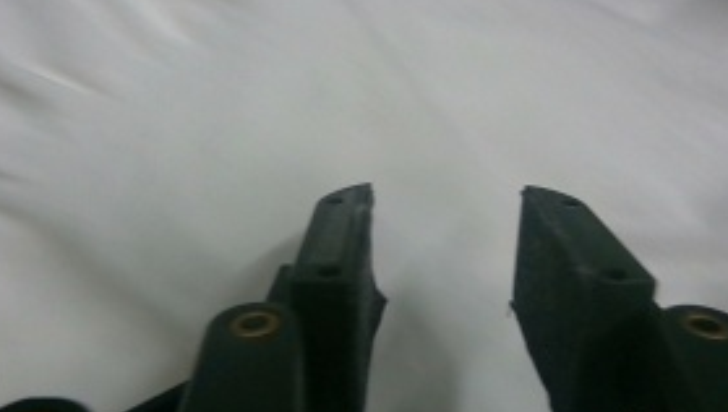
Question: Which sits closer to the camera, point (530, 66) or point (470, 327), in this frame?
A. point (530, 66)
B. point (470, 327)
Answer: B.

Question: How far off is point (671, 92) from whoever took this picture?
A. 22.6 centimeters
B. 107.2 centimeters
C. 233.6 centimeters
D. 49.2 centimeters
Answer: A.

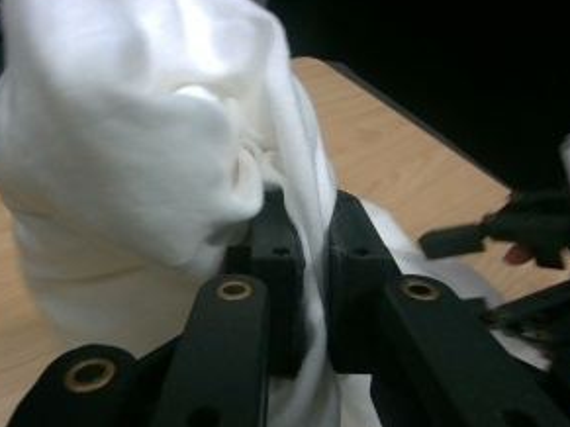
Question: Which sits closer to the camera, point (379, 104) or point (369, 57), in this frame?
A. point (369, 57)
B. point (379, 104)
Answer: B.

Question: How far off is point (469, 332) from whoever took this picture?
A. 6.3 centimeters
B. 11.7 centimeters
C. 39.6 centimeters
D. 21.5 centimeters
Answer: A.

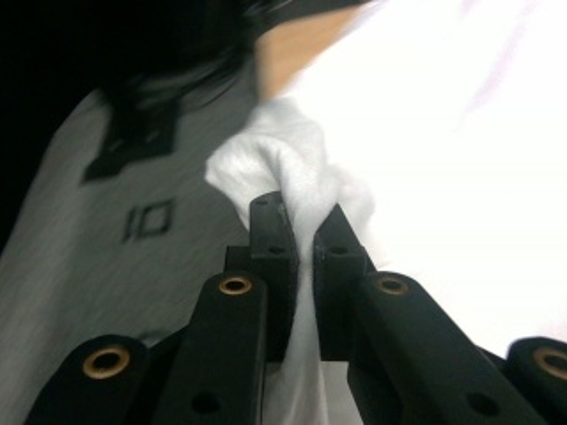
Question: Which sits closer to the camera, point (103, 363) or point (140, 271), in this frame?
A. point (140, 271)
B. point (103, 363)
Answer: B.

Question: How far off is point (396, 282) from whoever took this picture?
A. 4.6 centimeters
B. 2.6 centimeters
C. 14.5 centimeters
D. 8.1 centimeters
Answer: D.

